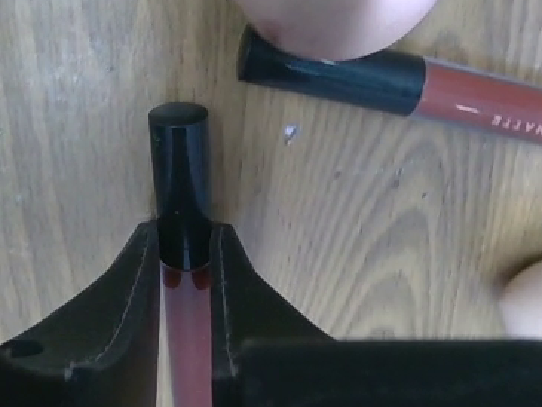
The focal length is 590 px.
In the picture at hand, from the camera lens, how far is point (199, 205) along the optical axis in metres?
0.133

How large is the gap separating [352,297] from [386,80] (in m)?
0.072

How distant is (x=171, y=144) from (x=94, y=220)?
0.137ft

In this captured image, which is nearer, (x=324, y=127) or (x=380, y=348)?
(x=380, y=348)

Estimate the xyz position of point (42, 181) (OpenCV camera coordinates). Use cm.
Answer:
(-5.9, -0.5, 14.5)

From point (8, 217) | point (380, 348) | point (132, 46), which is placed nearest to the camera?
point (380, 348)

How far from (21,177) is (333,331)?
0.100m

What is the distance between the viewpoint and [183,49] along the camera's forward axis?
0.421ft

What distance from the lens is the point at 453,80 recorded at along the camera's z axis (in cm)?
12.8

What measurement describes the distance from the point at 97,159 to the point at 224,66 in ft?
0.132

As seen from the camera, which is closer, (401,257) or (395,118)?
(395,118)

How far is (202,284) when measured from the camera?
0.143 m

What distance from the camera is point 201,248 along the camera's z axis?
139 millimetres

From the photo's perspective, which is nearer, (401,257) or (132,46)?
(132,46)

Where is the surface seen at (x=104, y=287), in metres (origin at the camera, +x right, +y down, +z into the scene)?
(-0.029, 0.014, 0.099)

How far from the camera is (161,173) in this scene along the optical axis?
129mm

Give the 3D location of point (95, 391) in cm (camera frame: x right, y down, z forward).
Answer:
(-1.7, 1.9, 5.8)

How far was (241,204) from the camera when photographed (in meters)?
0.153

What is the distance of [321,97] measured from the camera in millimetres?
128

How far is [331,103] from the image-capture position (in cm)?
13.9

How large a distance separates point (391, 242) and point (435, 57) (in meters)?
0.053

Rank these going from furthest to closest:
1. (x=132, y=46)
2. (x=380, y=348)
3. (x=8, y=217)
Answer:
(x=8, y=217) → (x=132, y=46) → (x=380, y=348)

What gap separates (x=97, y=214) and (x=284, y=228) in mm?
50
